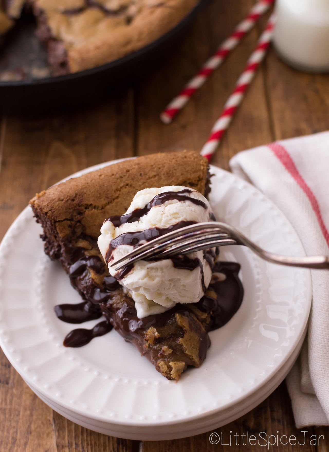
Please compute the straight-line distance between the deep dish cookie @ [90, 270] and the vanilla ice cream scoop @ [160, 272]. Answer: Just about 5.2 cm.
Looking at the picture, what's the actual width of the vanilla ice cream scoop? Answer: That'd be about 6.2 cm.
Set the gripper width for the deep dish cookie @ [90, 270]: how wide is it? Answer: Around 9.1 cm across.
